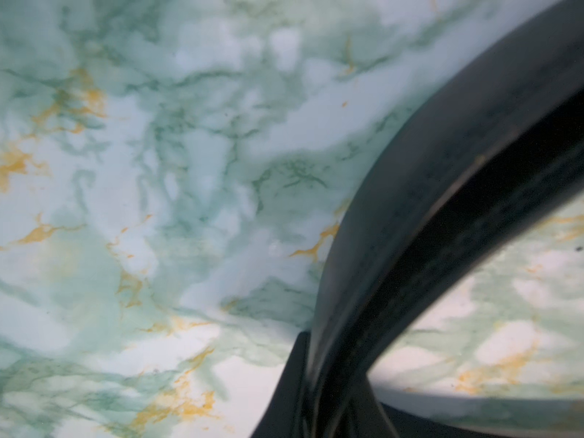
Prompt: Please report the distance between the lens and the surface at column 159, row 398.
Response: About 13.2 centimeters from the camera.

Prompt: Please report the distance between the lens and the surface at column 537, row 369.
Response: About 8.5 centimeters from the camera.

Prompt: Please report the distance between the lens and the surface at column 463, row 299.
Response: About 7.8 centimeters from the camera.

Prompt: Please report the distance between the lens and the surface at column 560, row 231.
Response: About 6.3 centimeters from the camera.

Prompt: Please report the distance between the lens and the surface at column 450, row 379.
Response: About 9.5 centimeters from the camera.

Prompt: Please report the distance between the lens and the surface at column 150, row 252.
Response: About 9.3 centimeters from the camera.

